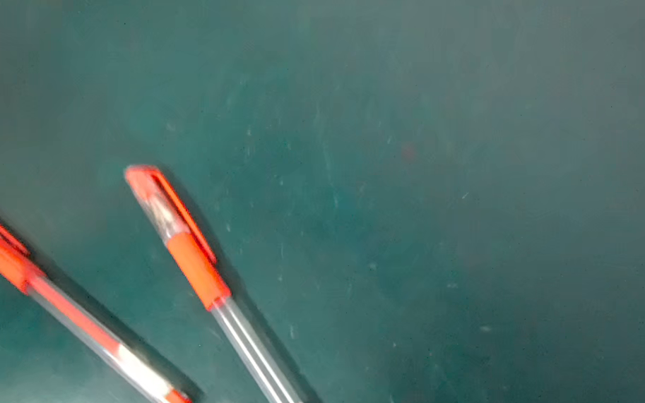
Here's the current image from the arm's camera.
> Figure out whether pixel (128, 192) or pixel (590, 334) is nearer the camera.
pixel (590, 334)
> Which of pixel (611, 313) and pixel (275, 169) is at the greater distance from the camera?
pixel (275, 169)
> Tell me how far into the scene pixel (363, 230) sits, measured from the camera. In inches, please. Roughly is fine. Number only.
7
> What's the distance from my viewpoint to pixel (109, 229) (inches)? Roughly is fine. Number only.
8
> Does pixel (54, 279) lie beyond 5 inches of the camera? Return a boolean.
True
